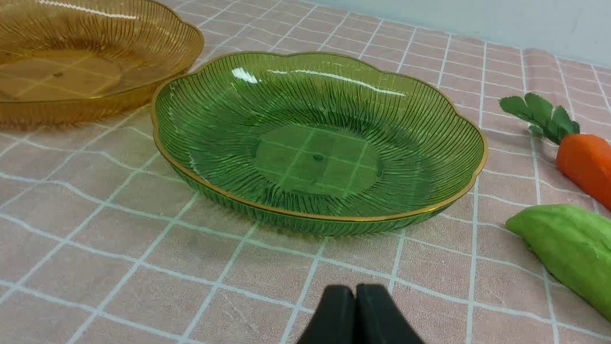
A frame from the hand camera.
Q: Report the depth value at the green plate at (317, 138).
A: The green plate at (317, 138) has a depth from the camera of 43.6 cm.
